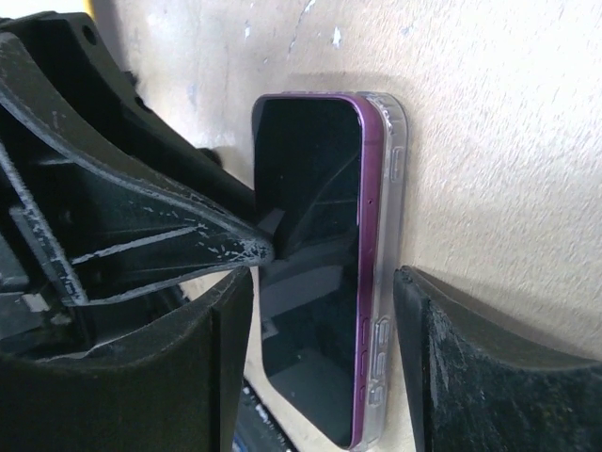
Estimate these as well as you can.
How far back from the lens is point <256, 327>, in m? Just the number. 0.264
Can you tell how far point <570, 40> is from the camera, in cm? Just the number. 9.1
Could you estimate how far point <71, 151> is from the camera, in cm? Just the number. 13.6
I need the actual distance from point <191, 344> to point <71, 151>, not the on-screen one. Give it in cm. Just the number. 8.8
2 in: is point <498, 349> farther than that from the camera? yes
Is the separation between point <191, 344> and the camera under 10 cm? yes
